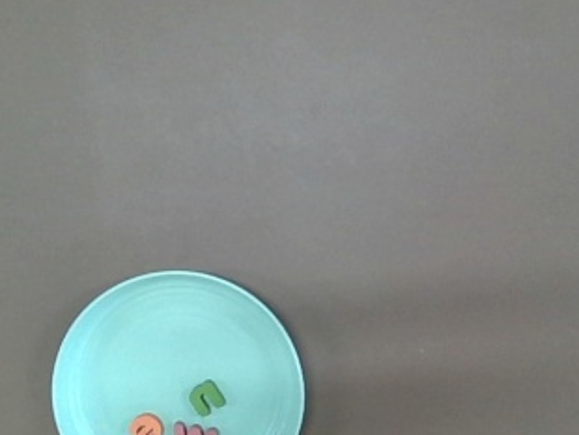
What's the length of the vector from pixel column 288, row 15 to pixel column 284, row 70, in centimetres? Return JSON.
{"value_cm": 4.2}
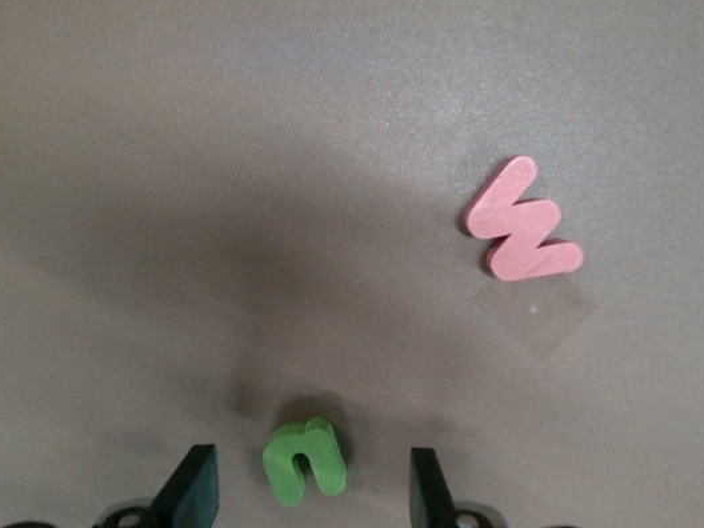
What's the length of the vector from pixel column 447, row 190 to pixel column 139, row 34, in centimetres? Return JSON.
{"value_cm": 9.9}
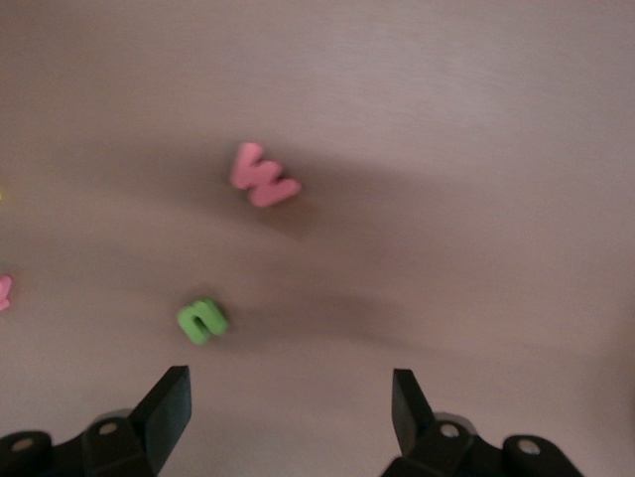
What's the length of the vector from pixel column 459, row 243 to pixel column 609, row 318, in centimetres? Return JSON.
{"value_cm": 10.0}
